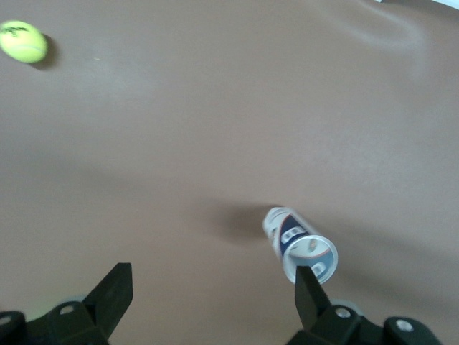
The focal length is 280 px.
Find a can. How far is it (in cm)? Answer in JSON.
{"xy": [298, 244], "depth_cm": 38.7}
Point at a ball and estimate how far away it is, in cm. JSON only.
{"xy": [23, 42], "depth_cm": 48.9}
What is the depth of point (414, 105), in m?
0.582
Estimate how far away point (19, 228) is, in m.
0.586
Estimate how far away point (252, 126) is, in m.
0.576
